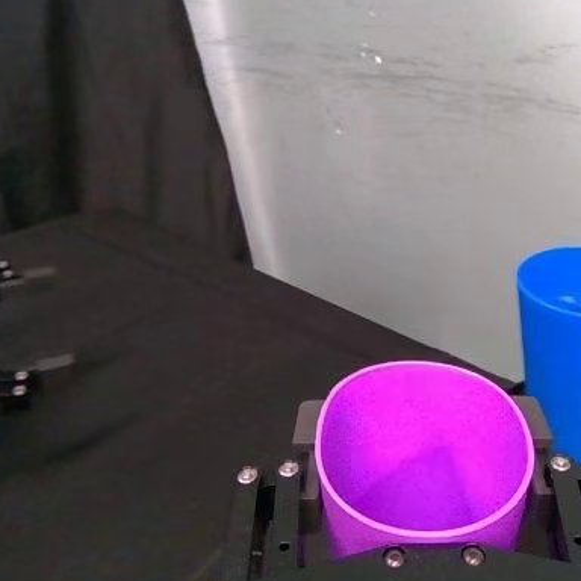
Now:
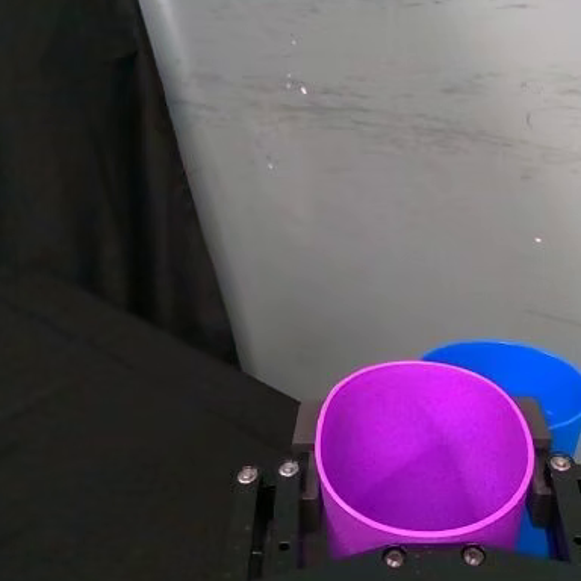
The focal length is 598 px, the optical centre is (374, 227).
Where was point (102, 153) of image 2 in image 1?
[182, 113]
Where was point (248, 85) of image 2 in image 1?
[323, 54]
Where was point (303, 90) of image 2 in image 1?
[377, 58]
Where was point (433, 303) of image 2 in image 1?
[490, 263]
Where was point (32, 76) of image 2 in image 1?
[127, 36]
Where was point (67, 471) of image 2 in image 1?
[186, 369]
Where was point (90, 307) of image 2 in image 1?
[180, 246]
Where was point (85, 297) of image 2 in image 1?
[174, 237]
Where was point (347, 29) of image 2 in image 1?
[426, 2]
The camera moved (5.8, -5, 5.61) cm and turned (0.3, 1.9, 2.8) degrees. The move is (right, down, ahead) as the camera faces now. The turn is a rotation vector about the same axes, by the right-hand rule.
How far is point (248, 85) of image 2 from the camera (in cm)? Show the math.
Match in image 1: (323, 54)
Lens distortion: small
With the camera's turn undone = (323, 54) rotated by (-0.3, -1.9, -2.8) degrees = (295, 60)
Parallax in x = 295 - 248 = 47 px
Pixels from centre = 295 - 374 = -79 px
Depth = (focal length · move right - pixels from centre · move ahead) / parallax = (598 · 5.8 - (-79) · 5.61) / 47 = (3468.4 - (-443.19)) / 47 = 3911.59 / 47 = 83.2 cm
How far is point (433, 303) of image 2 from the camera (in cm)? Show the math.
Match in image 1: (490, 263)
Lens distortion: small
With the camera's turn undone = (490, 263) rotated by (-0.3, -1.9, -2.8) degrees = (471, 261)
Parallax in y = 261 - 303 = -42 px
Pixels from centre = 261 - 227 = 34 px
Depth = (focal length · move down - pixels from centre · move ahead) / parallax = (598 · (-5) - 34 · 5.61) / (-42) = (-2990 - 190.74) / (-42) = -3180.74 / (-42) = 75.7 cm
